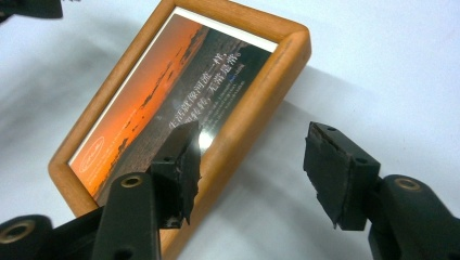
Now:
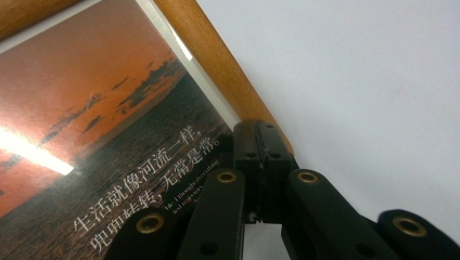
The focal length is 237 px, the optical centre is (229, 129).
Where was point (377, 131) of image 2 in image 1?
[428, 72]
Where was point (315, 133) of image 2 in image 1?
[368, 81]
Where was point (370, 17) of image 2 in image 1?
out of view
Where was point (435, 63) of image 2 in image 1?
out of view
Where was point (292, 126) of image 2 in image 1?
[347, 78]
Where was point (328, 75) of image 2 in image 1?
[376, 35]
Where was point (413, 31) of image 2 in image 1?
out of view
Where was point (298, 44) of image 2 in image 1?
[346, 17]
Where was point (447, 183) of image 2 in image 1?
out of view
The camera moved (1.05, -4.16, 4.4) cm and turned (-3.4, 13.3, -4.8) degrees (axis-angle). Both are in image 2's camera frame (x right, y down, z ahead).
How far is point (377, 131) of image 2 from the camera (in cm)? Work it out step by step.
In image 1: (428, 72)
Lens distortion: small
Without the rotation = (428, 72) rotated by (3.4, -13.3, 4.8) degrees = (354, 79)
Shift in y = 79 - 131 = -52 px
Pixels from centre = 79 - 129 = -50 px
Depth = (focal length × move down - pixels from centre × move ahead) / shift = (237 × (-4.16) - (-50) × 4.4) / (-52) = (-985.92 - (-220)) / (-52) = -765.92 / (-52) = 14.7 cm
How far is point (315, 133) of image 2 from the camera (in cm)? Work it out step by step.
In image 1: (368, 81)
Lens distortion: small
Without the rotation = (368, 81) rotated by (3.4, -13.3, 4.8) degrees = (307, 80)
Shift in y = 80 - 133 = -53 px
Pixels from centre = 80 - 129 = -49 px
Depth = (focal length × move down - pixels from centre × move ahead) / shift = (237 × (-4.16) - (-49) × 4.4) / (-53) = (-985.92 - (-215.6)) / (-53) = -770.32 / (-53) = 14.5 cm
